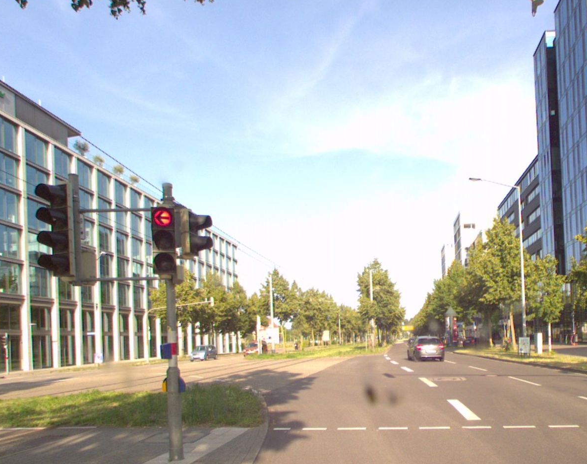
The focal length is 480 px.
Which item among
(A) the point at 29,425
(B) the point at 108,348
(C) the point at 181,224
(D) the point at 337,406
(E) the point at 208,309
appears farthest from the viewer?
(B) the point at 108,348

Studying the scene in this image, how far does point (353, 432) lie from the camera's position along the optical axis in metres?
7.16

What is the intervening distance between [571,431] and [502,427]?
1075 mm

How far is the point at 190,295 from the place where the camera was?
60.9 m

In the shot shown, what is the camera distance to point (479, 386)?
1275 cm

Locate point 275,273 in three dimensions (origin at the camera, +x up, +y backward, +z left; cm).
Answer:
(-506, -6000, 176)

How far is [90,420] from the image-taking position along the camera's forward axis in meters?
9.20

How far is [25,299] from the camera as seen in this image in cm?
5365

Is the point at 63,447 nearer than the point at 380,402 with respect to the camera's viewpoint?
Yes

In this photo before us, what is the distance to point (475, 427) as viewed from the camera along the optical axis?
7.09m

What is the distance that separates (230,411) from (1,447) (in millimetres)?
3414

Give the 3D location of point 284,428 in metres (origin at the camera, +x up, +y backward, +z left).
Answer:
(-3.29, -7.93, 0.16)

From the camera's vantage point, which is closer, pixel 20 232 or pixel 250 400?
pixel 250 400

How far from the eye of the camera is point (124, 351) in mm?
72231

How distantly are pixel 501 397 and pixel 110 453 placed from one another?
8324 mm

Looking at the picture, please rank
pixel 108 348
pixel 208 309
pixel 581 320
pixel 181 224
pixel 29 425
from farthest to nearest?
pixel 108 348
pixel 208 309
pixel 581 320
pixel 29 425
pixel 181 224

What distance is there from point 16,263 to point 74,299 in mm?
8918

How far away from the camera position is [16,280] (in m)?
53.9

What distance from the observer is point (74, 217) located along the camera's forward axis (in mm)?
6609

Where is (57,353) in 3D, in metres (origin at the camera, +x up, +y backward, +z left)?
(-13.43, -56.46, 25.08)

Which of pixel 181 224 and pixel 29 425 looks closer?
pixel 181 224

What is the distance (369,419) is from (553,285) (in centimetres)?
2264

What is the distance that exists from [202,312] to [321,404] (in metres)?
54.4
